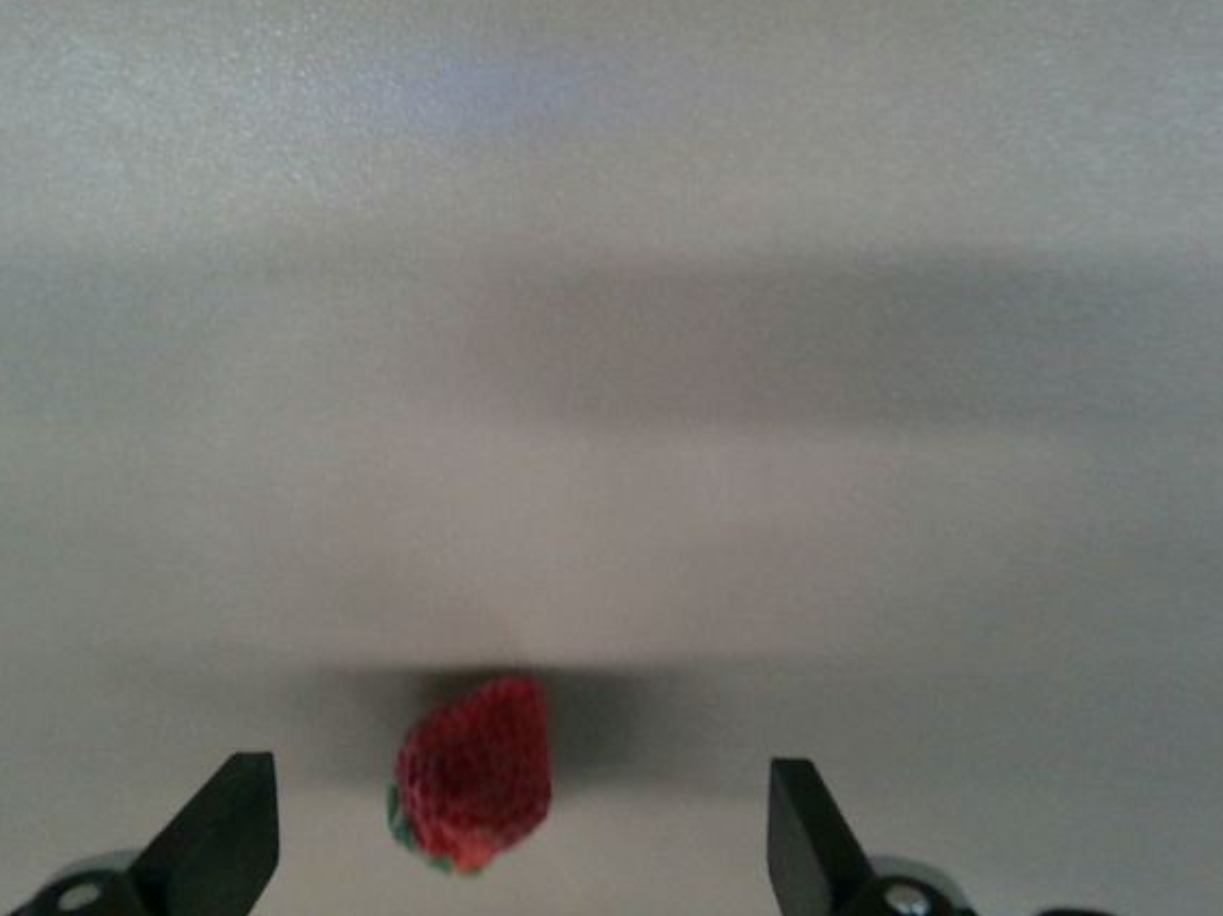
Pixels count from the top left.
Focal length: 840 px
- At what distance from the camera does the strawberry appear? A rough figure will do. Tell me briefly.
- Approximately 16 centimetres.
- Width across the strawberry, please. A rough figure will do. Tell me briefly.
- Looks like 3 centimetres.
